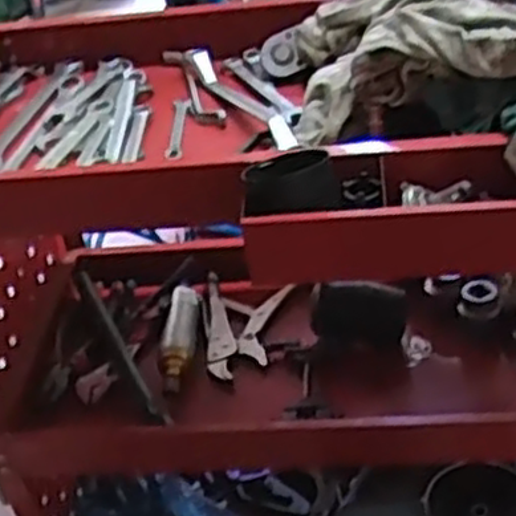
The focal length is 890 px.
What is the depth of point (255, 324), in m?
1.049
